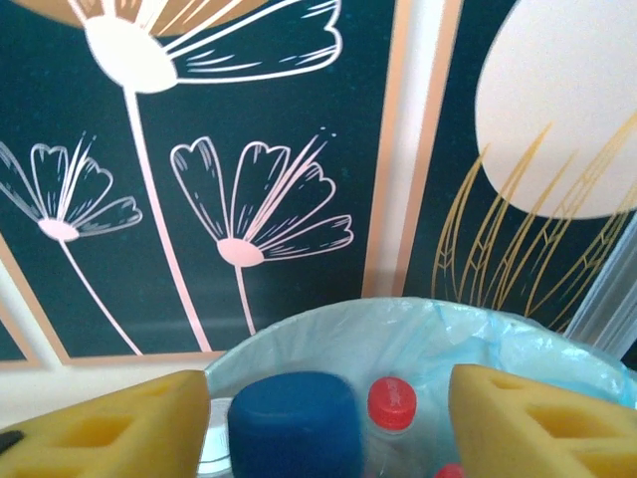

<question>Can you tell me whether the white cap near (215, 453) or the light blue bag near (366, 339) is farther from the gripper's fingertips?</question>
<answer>The light blue bag.</answer>
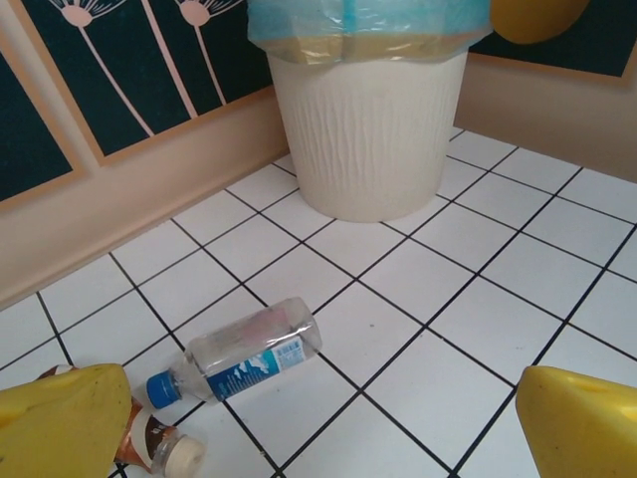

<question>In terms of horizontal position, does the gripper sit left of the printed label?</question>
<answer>Nope.</answer>
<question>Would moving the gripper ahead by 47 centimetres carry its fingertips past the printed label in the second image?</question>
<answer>Yep.</answer>
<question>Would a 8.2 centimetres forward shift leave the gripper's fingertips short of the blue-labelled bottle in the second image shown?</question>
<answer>Yep.</answer>
